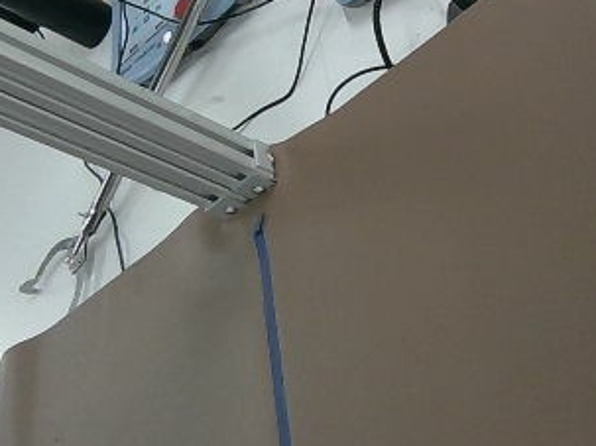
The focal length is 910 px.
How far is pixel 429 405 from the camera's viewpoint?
0.53m

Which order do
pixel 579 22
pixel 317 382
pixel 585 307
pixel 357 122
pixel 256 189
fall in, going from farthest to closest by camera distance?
1. pixel 256 189
2. pixel 357 122
3. pixel 317 382
4. pixel 579 22
5. pixel 585 307

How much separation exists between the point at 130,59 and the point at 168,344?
1.635 ft

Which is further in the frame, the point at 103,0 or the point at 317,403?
the point at 103,0

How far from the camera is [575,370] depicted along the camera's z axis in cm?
46.6

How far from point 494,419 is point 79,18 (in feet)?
3.11

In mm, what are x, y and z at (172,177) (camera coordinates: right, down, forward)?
(-92, -33, 670)

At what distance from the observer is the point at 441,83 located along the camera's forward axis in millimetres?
598

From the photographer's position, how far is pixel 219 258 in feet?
2.37

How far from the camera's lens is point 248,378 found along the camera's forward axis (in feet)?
2.14

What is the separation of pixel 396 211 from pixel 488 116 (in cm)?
8.7

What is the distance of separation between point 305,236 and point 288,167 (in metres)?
0.06

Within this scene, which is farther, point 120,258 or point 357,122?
point 120,258

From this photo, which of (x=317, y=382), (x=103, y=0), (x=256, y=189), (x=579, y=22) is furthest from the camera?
(x=103, y=0)

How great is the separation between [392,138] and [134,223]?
0.50m

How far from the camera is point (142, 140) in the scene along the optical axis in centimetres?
63.3

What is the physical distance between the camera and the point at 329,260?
0.63 meters

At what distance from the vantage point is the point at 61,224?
118.0 cm

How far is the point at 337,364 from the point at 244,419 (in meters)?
0.09

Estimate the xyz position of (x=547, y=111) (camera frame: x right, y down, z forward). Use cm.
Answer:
(14.7, -6.6, 52.6)

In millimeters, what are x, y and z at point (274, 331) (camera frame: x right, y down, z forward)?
(-16, 75, 648)

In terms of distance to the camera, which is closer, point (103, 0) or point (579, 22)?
point (579, 22)

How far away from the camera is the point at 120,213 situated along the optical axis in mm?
1079
